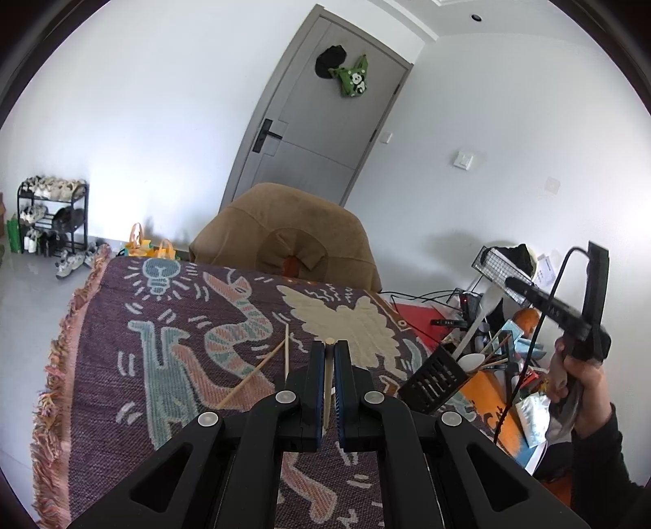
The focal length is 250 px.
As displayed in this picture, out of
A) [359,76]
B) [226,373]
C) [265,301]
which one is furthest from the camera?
[359,76]

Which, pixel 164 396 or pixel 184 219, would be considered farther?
pixel 184 219

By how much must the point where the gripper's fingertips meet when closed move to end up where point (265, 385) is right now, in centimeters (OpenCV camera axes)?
(-8.2, 10.2, 17.7)

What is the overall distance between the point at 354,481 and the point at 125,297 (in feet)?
1.370

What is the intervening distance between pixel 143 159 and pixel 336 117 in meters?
1.288

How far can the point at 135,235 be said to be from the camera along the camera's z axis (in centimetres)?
108.3

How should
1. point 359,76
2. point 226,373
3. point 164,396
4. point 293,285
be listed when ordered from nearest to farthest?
point 164,396 < point 226,373 < point 293,285 < point 359,76

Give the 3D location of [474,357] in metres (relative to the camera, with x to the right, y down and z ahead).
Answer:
(0.219, 0.110, 0.317)

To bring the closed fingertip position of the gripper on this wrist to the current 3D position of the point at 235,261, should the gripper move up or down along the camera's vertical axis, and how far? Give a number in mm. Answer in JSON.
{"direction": "up", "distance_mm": 92}

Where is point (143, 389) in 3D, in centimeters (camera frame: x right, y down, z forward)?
(-21.3, 12.3, 21.3)

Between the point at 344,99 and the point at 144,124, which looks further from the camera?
the point at 344,99

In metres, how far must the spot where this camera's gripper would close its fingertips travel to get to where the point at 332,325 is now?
0.364

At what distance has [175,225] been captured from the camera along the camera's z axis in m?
1.441

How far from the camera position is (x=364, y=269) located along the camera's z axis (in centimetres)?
75.2

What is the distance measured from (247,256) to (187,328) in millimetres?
369

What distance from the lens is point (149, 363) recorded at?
24.5 cm

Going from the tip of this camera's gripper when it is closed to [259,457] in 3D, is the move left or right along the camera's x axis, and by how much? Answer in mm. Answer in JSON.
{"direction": "left", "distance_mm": 16}

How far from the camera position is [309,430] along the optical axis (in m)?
0.066

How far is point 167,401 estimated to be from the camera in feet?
0.718

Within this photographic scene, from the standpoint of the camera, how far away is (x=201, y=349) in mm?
308

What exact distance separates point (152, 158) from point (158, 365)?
1499 millimetres

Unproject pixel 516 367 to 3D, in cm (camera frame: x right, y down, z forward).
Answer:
(47.5, 21.3, 47.2)

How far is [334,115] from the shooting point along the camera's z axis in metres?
1.410

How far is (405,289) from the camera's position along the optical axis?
1259 millimetres

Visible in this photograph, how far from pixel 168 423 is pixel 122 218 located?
1.691 m

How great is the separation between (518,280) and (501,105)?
117.6cm

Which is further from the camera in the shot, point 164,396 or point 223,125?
point 223,125
